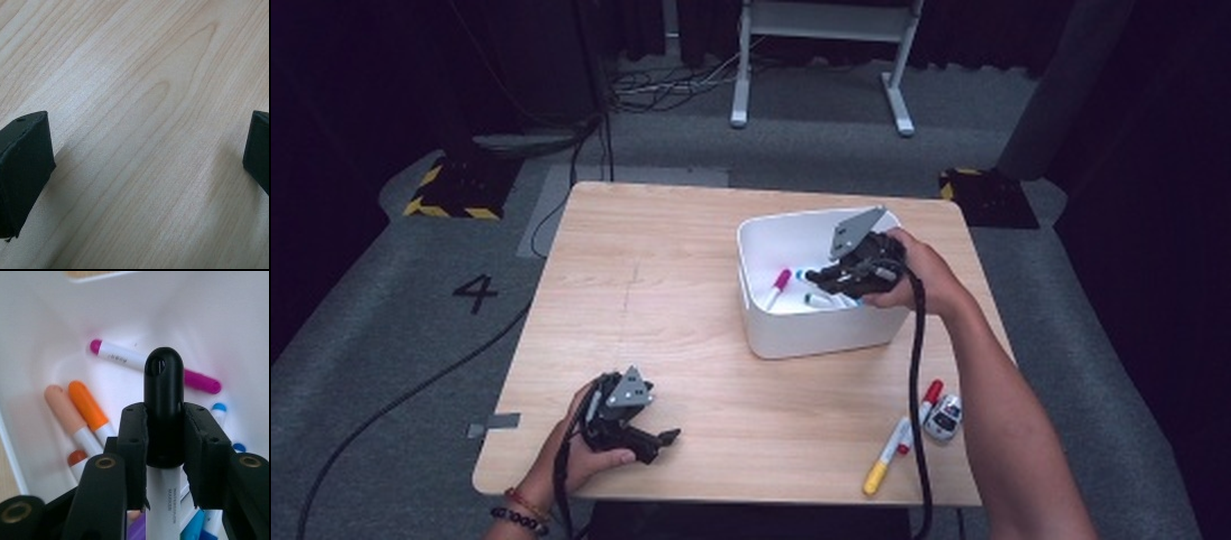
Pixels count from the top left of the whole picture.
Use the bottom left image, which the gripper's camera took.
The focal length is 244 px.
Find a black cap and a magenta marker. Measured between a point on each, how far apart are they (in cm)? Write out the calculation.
Black cap: pixel (164, 398), depth ≈ 9.8 cm
Magenta marker: pixel (202, 382), depth ≈ 24.4 cm
Difference across the image ≈ 5.5 cm
Depth difference = 24.4 − 9.8 = 14.6 cm
Distance = √(difference across the image² + depth difference²) = √(5.5² + 14.6²) = 15.6 cm
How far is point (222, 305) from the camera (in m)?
0.210
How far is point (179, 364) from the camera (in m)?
0.104
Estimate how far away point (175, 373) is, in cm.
10.0
